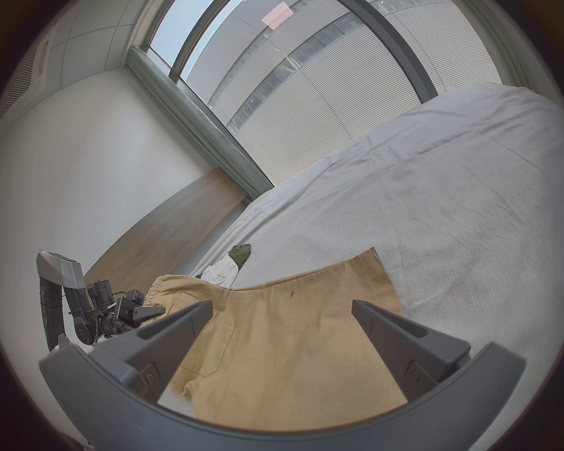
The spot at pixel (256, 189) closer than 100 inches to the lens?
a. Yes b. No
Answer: a.
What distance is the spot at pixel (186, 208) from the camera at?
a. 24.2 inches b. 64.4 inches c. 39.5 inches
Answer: c.
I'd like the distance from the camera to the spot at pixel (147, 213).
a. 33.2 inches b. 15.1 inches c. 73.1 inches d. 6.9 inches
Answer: a.
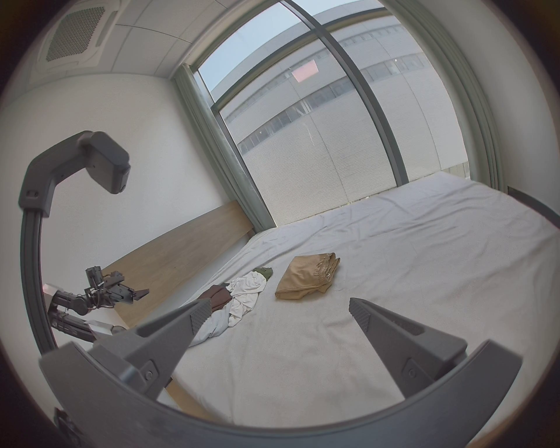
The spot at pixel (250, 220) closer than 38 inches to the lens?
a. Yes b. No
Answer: b.
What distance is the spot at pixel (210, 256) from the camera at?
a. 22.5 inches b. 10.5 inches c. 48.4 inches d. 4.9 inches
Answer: c.
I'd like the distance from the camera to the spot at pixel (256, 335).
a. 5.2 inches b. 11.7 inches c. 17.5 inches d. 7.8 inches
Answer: c.
